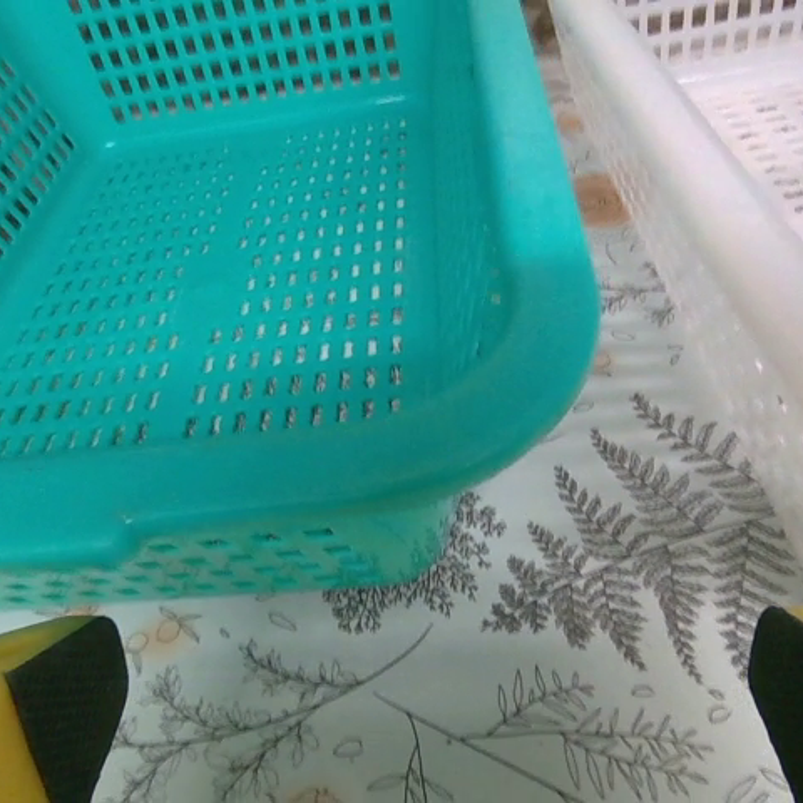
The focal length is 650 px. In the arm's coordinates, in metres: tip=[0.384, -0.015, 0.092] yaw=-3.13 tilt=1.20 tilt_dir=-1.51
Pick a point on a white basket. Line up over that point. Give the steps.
White basket: at (778, 151)
Where the gripper would land: (483, 771)
Offset right in the picture ≈ 0.146 m
Offset up in the picture ≈ 0.229 m
Picture right, in the arm's axes = (cos(yaw), sin(yaw)) = (cos(-3.13), sin(-3.13)) = (-1.000, -0.012)
Picture up, in the arm's axes = (-sin(yaw), cos(yaw)) = (0.012, -1.000)
Move = offset right × picture right + offset up × picture up = 0.146 × (-1.000, -0.012) + 0.229 × (0.012, -1.000) = (-0.143, -0.231) m
Goal = tip + move = (0.384, -0.015) + (-0.143, -0.231) = (0.241, -0.246) m
Length of the move = √((-0.143)² + (-0.231)²) = 0.272 m
Already lined up (within 0.02 m)? 0.272 ≥ 0.02, so no
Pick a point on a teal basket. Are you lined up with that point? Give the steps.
Teal basket: at (240, 280)
Where the gripper would land: (483, 771)
Offset right in the picture ≈ -0.090 m
Offset up in the picture ≈ 0.188 m
Picture right, in the arm's axes = (cos(yaw), sin(yaw)) = (cos(-3.13), sin(-3.13)) = (-1.000, -0.012)
Picture up, in the arm's axes = (-sin(yaw), cos(yaw)) = (0.012, -1.000)
Move = offset right × picture right + offset up × picture up = -0.090 × (-1.000, -0.012) + 0.188 × (0.012, -1.000) = (0.092, -0.187) m
Goal = tip + move = (0.384, -0.015) + (0.092, -0.187) = (0.476, -0.202) m
Length of the move = √(0.092² + (-0.187)²) = 0.208 m
Lined up (within 0.02 m)? 0.208 ≥ 0.02, so no
